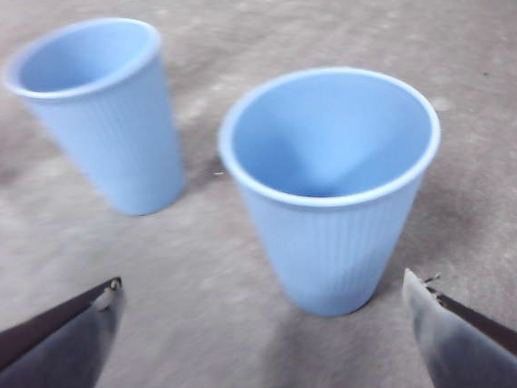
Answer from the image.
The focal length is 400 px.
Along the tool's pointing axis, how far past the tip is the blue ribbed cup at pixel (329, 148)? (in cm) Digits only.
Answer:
9.1
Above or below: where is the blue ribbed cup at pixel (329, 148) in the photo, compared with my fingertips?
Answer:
above
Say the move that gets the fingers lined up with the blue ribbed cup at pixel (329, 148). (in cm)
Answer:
3.1 to the right, 2.7 up
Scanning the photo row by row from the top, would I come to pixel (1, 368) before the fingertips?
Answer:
no
